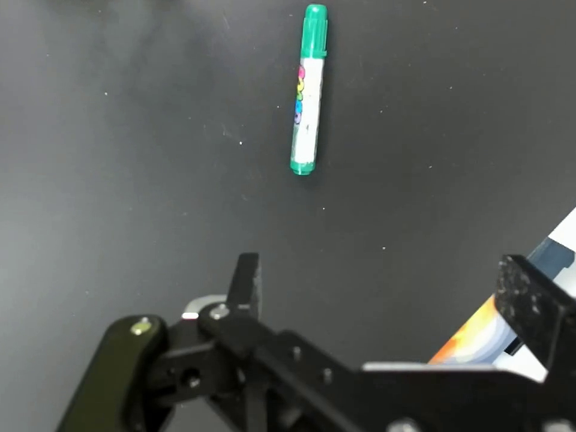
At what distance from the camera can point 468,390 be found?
8.9 cm

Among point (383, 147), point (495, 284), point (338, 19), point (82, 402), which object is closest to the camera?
point (82, 402)

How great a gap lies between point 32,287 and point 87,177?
0.415ft

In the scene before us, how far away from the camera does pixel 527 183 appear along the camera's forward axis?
14.78 inches

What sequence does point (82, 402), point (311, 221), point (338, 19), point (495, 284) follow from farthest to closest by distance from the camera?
point (495, 284)
point (311, 221)
point (338, 19)
point (82, 402)

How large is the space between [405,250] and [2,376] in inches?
16.49

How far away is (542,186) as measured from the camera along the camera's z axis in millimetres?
378

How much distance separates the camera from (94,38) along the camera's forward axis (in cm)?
31.0

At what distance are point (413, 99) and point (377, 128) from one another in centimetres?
3.4

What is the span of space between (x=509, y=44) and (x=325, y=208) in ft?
0.613

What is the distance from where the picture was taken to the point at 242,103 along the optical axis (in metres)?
0.334

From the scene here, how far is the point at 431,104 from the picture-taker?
34.1 centimetres

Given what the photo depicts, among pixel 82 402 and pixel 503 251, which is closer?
pixel 82 402

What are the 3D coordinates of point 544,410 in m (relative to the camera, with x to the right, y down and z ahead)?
(0.043, 0.032, 0.073)

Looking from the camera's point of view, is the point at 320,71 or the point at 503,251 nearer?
the point at 320,71

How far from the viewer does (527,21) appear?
31.7 centimetres

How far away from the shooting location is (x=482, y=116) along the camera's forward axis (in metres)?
0.347

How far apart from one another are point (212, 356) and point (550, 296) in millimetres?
97

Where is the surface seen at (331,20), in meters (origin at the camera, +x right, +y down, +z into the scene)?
(0.031, -0.138, 0.311)

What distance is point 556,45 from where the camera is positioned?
1.069ft

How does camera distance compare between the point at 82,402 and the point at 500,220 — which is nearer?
the point at 82,402

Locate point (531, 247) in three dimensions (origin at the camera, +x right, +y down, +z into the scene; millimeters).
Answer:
(227, 29, 405)

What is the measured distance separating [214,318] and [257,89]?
24.9cm
